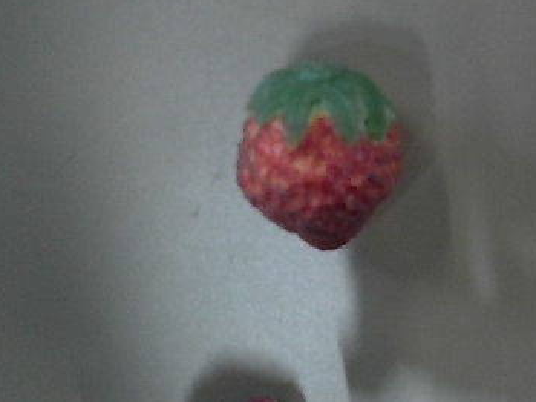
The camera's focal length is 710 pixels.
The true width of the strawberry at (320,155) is 3.0 cm.
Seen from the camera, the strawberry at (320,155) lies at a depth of 12.3 cm.
